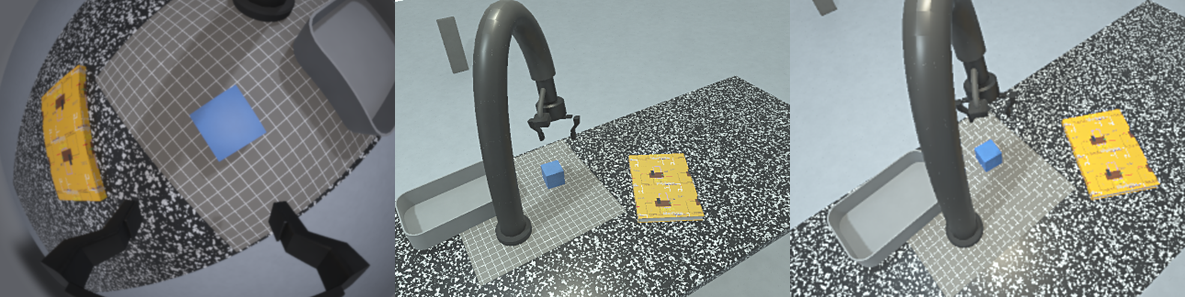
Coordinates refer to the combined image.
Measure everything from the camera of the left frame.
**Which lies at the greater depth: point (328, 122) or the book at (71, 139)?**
book at (71, 139)

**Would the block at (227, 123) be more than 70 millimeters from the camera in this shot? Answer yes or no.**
yes

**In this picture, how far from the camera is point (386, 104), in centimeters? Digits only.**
12.3

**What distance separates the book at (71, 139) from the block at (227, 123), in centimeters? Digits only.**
27.2

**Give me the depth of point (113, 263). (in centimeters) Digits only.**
29.3

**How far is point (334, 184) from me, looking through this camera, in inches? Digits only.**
6.8

